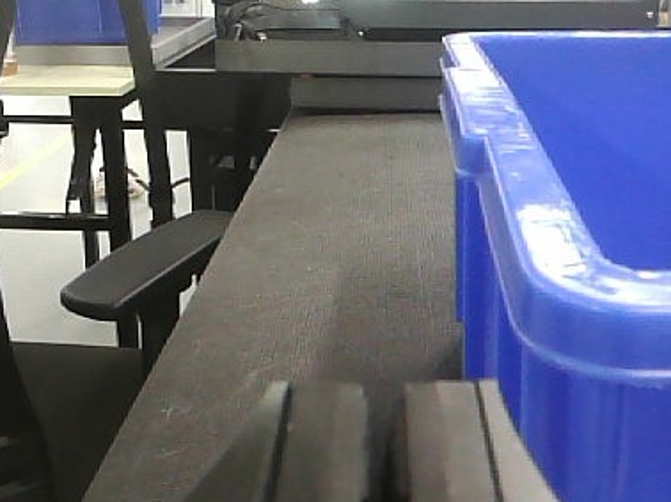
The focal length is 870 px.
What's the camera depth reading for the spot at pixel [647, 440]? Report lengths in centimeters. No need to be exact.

18 cm

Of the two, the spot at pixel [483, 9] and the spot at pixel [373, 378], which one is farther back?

the spot at pixel [483, 9]

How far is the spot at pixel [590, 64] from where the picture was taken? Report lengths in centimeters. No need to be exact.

46 cm

